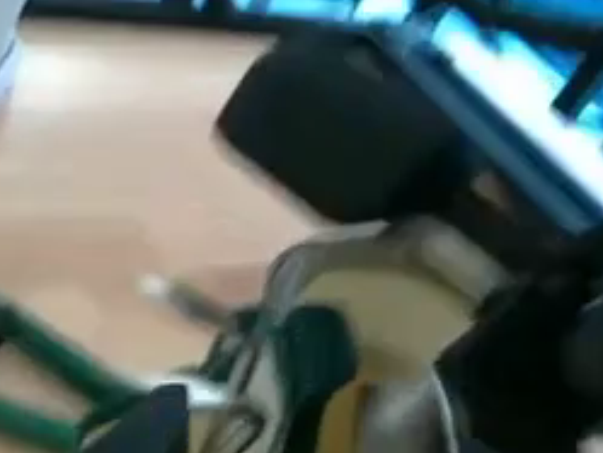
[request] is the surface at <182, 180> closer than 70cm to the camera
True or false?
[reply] true
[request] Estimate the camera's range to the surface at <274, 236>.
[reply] 46cm
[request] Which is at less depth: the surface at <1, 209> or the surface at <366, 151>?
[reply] the surface at <366, 151>
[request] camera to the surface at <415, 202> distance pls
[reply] 14cm
